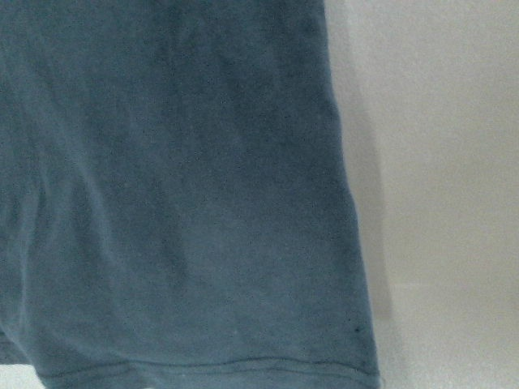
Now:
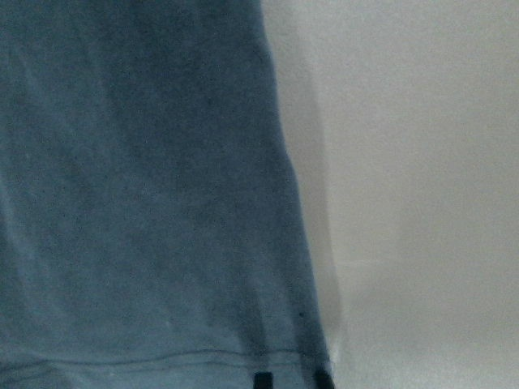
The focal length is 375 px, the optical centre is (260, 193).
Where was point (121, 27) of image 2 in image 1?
[212, 83]
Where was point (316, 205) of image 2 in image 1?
[373, 234]
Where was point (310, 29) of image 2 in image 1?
[372, 87]
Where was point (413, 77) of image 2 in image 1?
[461, 128]
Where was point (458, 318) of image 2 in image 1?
[500, 337]
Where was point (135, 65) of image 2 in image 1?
[222, 114]
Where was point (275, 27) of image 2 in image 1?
[342, 85]
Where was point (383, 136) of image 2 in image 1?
[433, 177]
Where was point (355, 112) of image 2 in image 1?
[409, 156]
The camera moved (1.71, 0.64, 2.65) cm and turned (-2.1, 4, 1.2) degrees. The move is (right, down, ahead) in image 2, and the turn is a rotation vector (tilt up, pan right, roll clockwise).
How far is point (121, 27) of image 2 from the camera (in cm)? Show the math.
Match in image 1: (212, 83)
Lens distortion: small
Without the rotation = (212, 83) rotated by (2.1, -4, -1.2) degrees = (182, 68)
Shift in x = 182 - 121 = 61 px
Pixels from centre = 182 - 260 = -78 px
Depth = (focal length * move right - pixels from centre * move ahead) / shift = (375 * 1.71 - (-78) * 2.65) / 61 = (641.25 - (-206.7)) / 61 = 847.95 / 61 = 13.9 cm
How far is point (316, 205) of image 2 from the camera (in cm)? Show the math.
Match in image 1: (373, 234)
Lens distortion: small
Without the rotation = (373, 234) rotated by (2.1, -4, -1.2) degrees = (345, 217)
Shift in x = 345 - 316 = 29 px
Pixels from centre = 345 - 260 = 85 px
Depth = (focal length * move right - pixels from centre * move ahead) / shift = (375 * 1.71 - 85 * 2.65) / 29 = (641.25 - 225.25) / 29 = 416 / 29 = 14.3 cm
